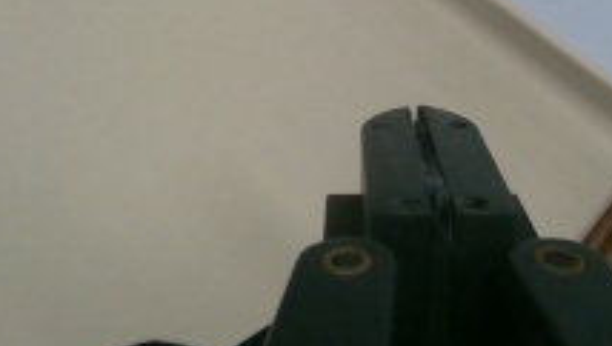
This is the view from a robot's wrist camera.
Q: What's the 3D distance the point at (284, 58) to the point at (30, 255), in cm? Reply in plain English.
A: About 9.5 cm apart.
Q: Does the point at (364, 58) fall at a range of less than 40 cm from the camera? Write 1 for yes and 0 for no.
A: 1
Q: Give me the depth of the point at (258, 250). Use cm. Reply in plain English.
A: 18.2 cm, roughly.
Q: depth of the point at (4, 173)
Use cm. Reply in plain English.
A: That's 20.0 cm.
Q: Based on this photo, what's the distance between the point at (4, 173) and the point at (487, 213), in cm? Reply in plain English.
A: 16.9 cm or so.
Q: Which one is deeper in the image, the point at (298, 95) or the point at (487, 213)? Reply in plain English.
A: The point at (298, 95), it's more distant.
Q: Depth of the point at (30, 255) from the viewer, in cm? Reply in plain English.
A: The point at (30, 255) sits about 19.1 cm away.
Q: Q: distance between the point at (298, 95) and the point at (364, 58), in cm? Reply in plain English.
A: They're about 2.4 cm apart.
